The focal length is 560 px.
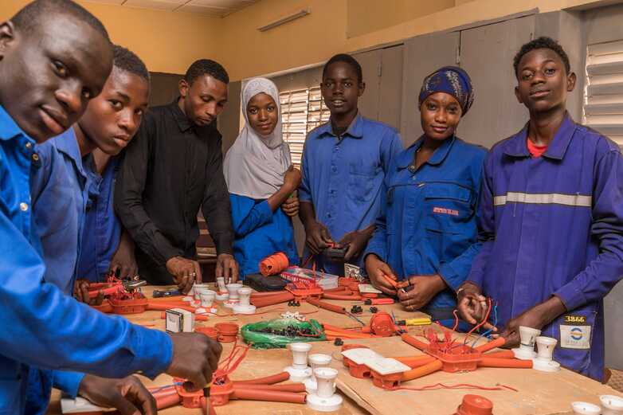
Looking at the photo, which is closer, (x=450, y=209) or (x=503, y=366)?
(x=503, y=366)

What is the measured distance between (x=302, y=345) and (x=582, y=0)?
3.08 meters

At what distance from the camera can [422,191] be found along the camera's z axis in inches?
101

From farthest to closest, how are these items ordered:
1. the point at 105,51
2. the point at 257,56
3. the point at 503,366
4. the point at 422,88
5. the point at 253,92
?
the point at 257,56
the point at 253,92
the point at 422,88
the point at 503,366
the point at 105,51

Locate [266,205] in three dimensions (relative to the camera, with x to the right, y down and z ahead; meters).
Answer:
(-0.26, -0.01, 3.15)

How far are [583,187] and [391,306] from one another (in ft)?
3.06

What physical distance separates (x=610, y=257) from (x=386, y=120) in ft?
11.1

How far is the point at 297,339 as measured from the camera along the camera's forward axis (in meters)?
1.91

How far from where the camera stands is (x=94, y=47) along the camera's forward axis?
1.04 meters

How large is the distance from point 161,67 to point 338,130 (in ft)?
19.3

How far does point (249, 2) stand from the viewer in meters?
7.79

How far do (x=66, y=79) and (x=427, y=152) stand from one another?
1957mm

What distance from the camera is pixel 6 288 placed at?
86 centimetres

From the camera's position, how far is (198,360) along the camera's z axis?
1.15 meters

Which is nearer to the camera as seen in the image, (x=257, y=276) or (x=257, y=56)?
(x=257, y=276)

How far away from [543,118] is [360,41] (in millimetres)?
3646

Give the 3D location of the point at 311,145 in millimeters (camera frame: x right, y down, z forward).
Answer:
(2, -389, 3473)

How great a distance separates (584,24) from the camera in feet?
12.1

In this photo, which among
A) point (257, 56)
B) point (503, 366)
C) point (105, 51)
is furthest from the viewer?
point (257, 56)

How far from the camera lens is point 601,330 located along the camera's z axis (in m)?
2.19

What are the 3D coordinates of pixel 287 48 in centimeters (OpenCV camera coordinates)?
(-29, -199, 696)

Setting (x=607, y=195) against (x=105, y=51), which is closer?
(x=105, y=51)

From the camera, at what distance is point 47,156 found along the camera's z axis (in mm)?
1210
